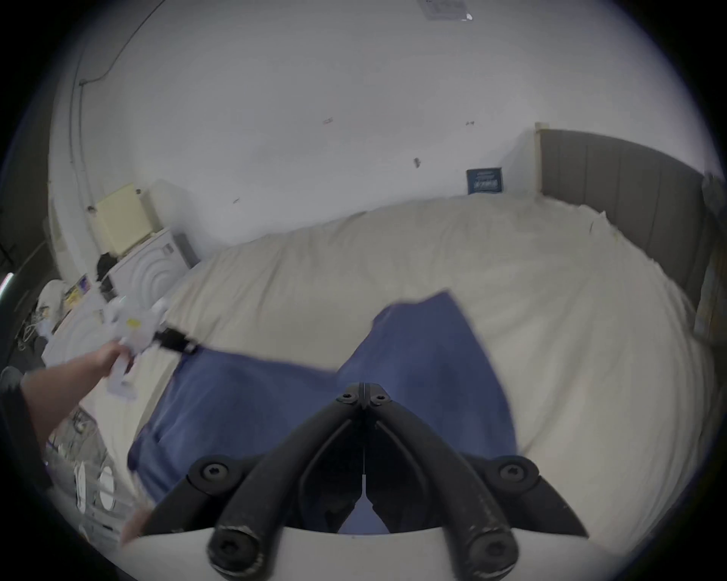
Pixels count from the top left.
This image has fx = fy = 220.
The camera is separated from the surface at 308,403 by 10 inches.
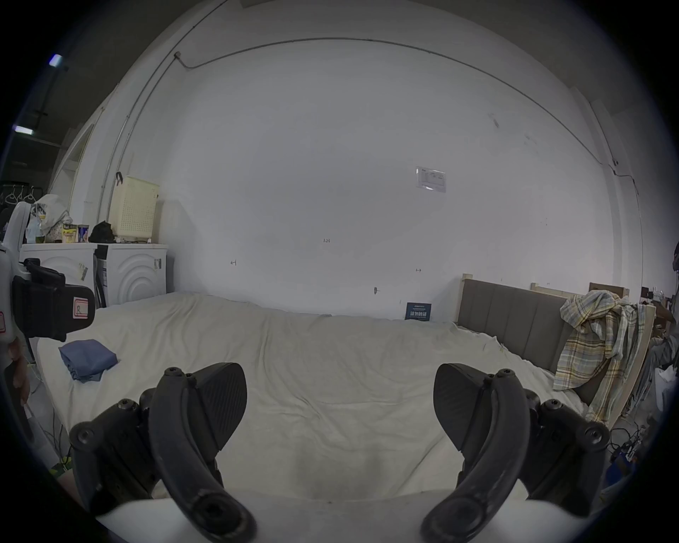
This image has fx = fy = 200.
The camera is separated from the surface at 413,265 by 48 inches.
